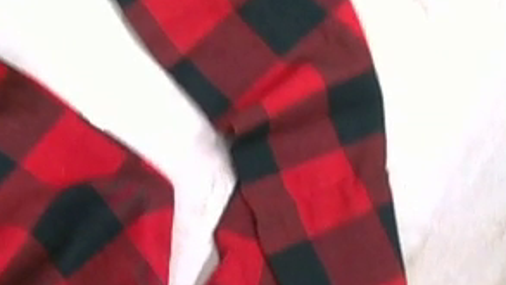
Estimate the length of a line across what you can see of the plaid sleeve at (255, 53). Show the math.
Actual size: about 10.7 cm
Opposite edges: (187, 93), (348, 1)
Size in the image = sqrt((348 - 187)^2 + (93 - 1)^2) = 185 px
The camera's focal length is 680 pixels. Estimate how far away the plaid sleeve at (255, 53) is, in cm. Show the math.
Depth = focal length * actual size / size in the image = 680 * 10.7 / 185 = 39.3 cm
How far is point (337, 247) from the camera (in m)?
0.36
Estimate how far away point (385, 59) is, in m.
0.39
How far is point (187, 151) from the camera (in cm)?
35.7
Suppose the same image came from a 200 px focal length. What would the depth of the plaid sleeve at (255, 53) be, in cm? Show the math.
Depth = focal length * actual size / size in the image = 200 * 10.7 / 185 = 11.6 cm
